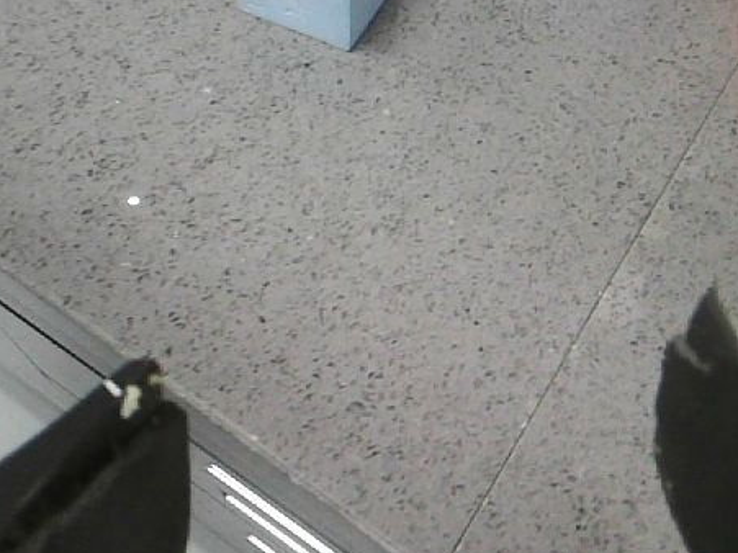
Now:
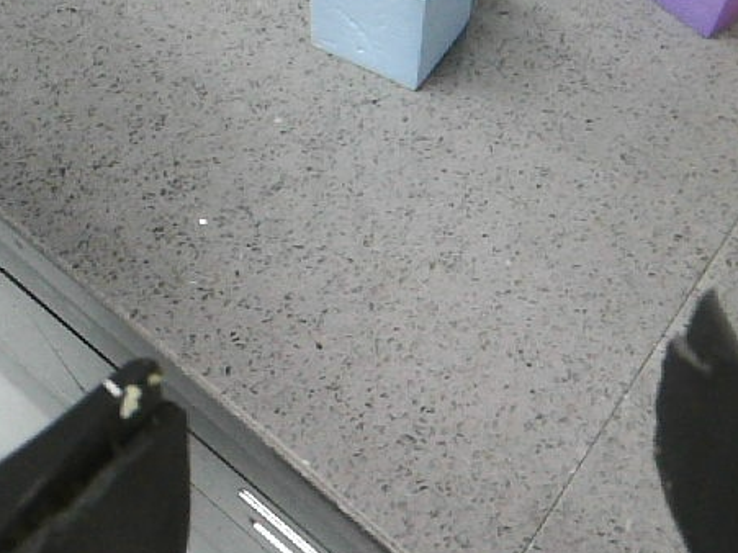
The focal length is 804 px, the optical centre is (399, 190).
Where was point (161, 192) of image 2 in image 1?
[87, 172]
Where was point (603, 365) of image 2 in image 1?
[549, 318]
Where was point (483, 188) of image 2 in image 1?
[423, 148]
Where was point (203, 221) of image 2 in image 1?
[134, 200]
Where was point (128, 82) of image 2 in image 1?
[46, 59]
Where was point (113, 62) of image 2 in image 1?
[29, 39]
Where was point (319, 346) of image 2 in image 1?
[262, 319]
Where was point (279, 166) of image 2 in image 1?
[210, 138]
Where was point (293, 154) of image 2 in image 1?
[225, 125]
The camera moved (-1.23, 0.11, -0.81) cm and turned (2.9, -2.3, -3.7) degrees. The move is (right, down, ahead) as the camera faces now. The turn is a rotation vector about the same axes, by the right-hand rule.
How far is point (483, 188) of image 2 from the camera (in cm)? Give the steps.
Same point in image 1: (423, 148)
Lens distortion: small
Corrected for the turn = (423, 148) rotated by (-2.9, 2.3, 3.7) degrees = (457, 191)
Parallax in x = 457 - 483 = -26 px
Pixels from centre = 457 - 399 = 58 px
Depth = (focal length · move right - pixels from centre · move ahead) / parallax = (804 · (-1.23) - 58 · (-0.81)) / (-26) = (-988.92 - (-46.98)) / (-26) = -941.94 / (-26) = 36.2 cm
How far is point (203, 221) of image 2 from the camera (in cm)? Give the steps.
Same point in image 1: (134, 200)
Lens distortion: small
Corrected for the turn = (134, 200) rotated by (-2.9, 2.3, 3.7) degrees = (168, 224)
Parallax in x = 168 - 203 = -35 px
Pixels from centre = 168 - 399 = -231 px
Depth = (focal length · move right - pixels from centre · move ahead) / parallax = (804 · (-1.23) - (-231) · (-0.81)) / (-35) = (-988.92 - 187.11) / (-35) = -1176.03 / (-35) = 33.6 cm
